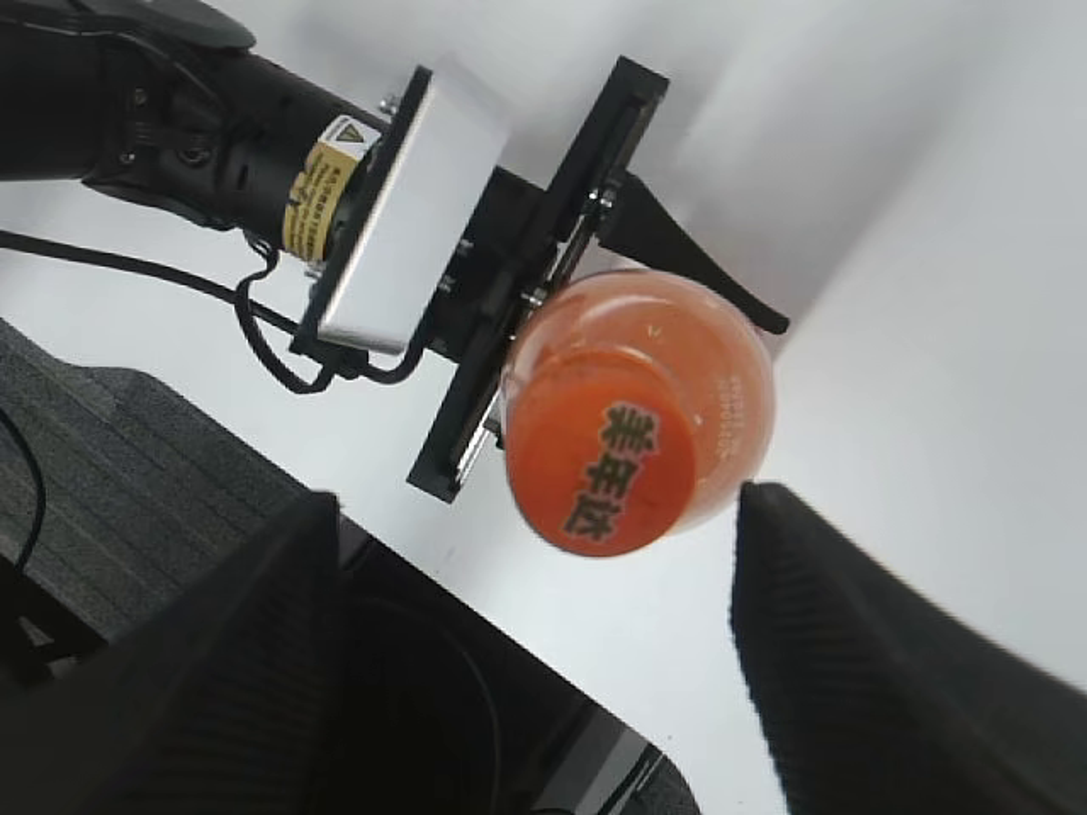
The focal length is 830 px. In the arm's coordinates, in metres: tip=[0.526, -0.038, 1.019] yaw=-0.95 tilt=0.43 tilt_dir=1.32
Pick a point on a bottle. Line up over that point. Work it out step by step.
Bottle: pixel (639, 382)
Spot straight below the gripper: (554, 533)
Gap right in the picture ≈ 0.013 m
Gap up in the picture ≈ 0.023 m
Picture right, in the arm's axes = (cos(yaw), sin(yaw)) = (cos(-0.95), sin(-0.95)) = (0.582, -0.813)
Picture up, in the arm's axes = (-sin(yaw), cos(yaw)) = (0.813, 0.582)
Move = gap right · picture right + gap up · picture up = 0.013 · (0.582, -0.813) + 0.023 · (0.813, 0.582) = (0.026, 0.003) m
Target = tip + move = (0.526, -0.038) + (0.026, 0.003) = (0.552, -0.035) m
Length of the move = √(0.026² + 0.003²) = 0.026 m
Lined up before the move (within 0.02 m)? 0.026 ≥ 0.02, so no
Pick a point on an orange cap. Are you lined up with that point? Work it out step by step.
Orange cap: pixel (598, 433)
Spot straight below the gripper: (554, 533)
Gap right in the picture ≈ 0.007 m
Gap up in the picture ≈ 0.016 m
Picture right, in the arm's axes = (cos(yaw), sin(yaw)) = (cos(-0.95), sin(-0.95)) = (0.582, -0.813)
Picture up, in the arm's axes = (-sin(yaw), cos(yaw)) = (0.813, 0.582)
Move = gap right · picture right + gap up · picture up = 0.007 · (0.582, -0.813) + 0.016 · (0.813, 0.582) = (0.017, 0.004) m
Target = tip + move = (0.526, -0.038) + (0.017, 0.004) = (0.543, -0.034) m
Length of the move = √(0.017² + 0.004²) = 0.017 m
Lined up (within 0.02 m)? 0.017 < 0.02, so yes
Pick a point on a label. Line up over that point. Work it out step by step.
Label: pixel (345, 143)
Spot straight below the gripper: (554, 533)
Gap right in the picture ≈ -0.099 m
Gap up in the picture ≈ 0.083 m
Picture right, in the arm's axes = (cos(yaw), sin(yaw)) = (cos(-0.95), sin(-0.95)) = (0.582, -0.813)
Picture up, in the arm's axes = (-sin(yaw), cos(yaw)) = (0.813, 0.582)
Move = gap right · picture right + gap up · picture up = -0.099 · (0.582, -0.813) + 0.083 · (0.813, 0.582) = (0.010, 0.129) m
Target = tip + move = (0.526, -0.038) + (0.010, 0.129) = (0.536, 0.091) m
Length of the move = √(0.010² + 0.129²) = 0.129 m
Lined up before the move (within 0.02 m)? 0.129 ≥ 0.02, so no
